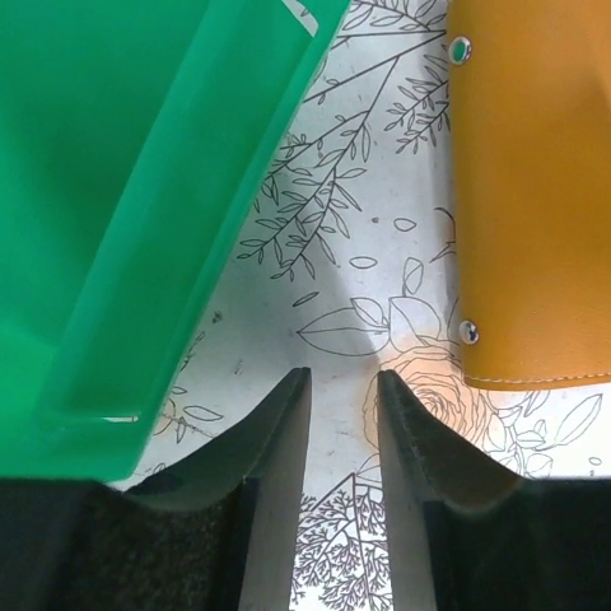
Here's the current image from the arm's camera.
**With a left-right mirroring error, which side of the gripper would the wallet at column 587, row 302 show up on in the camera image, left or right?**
Left.

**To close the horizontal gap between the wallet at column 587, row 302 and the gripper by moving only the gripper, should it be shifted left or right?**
Right.

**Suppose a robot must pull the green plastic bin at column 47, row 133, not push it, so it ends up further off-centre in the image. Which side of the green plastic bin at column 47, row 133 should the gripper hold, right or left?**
Left.

